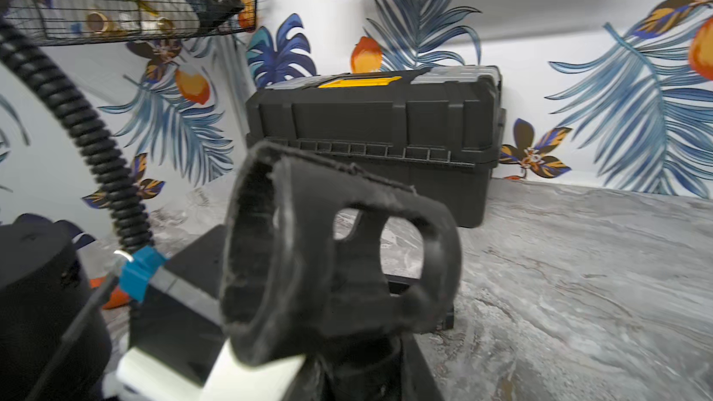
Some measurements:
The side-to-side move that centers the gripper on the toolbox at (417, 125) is 6.3 cm to the right.
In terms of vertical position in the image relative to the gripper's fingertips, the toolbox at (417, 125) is further up.
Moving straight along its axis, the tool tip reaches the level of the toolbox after 30.6 cm.
